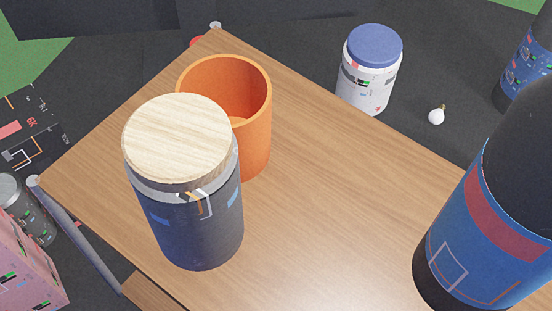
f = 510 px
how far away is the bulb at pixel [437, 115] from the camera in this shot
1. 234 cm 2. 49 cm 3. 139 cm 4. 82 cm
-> 4
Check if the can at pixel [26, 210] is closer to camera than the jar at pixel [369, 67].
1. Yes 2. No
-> 1
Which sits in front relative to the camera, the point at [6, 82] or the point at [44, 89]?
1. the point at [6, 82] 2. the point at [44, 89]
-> 2
